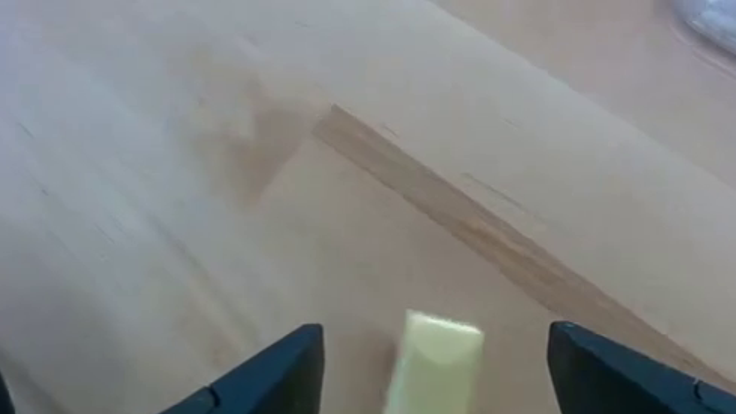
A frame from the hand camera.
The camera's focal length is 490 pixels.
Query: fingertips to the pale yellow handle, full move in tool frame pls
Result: 0.5 cm to the left, 1.5 cm down and 0.1 cm forward to reach the pale yellow handle.
